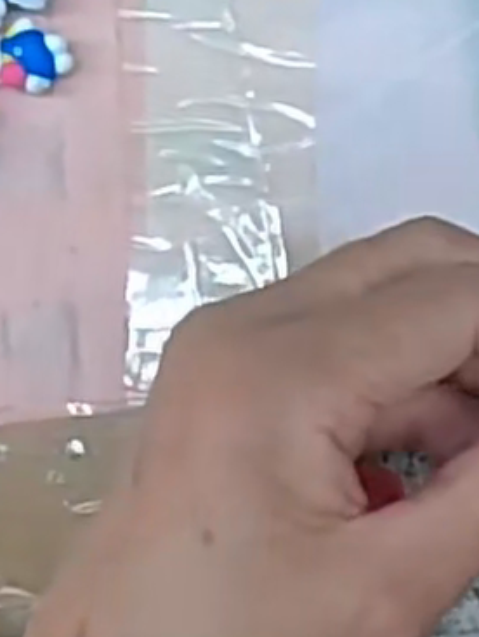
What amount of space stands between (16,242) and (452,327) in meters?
0.132

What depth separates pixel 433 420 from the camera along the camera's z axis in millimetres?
240

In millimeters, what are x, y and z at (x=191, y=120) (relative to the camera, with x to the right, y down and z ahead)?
(-12, -50, 288)

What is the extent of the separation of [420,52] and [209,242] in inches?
2.83

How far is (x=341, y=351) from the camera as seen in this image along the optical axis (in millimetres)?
193

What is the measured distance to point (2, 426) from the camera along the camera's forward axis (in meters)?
0.289

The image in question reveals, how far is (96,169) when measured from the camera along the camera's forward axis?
0.290 metres

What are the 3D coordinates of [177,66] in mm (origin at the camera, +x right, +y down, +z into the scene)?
(-15, -64, 290)

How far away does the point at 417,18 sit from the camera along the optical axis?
286mm

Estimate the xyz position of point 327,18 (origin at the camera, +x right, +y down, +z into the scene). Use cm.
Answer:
(2.2, -7.6, 28.8)

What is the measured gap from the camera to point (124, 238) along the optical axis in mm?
289

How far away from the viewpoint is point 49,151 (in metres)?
0.290

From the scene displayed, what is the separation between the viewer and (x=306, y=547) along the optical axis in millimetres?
194

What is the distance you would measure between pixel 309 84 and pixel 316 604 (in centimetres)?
14.2

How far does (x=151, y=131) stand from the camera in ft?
0.947
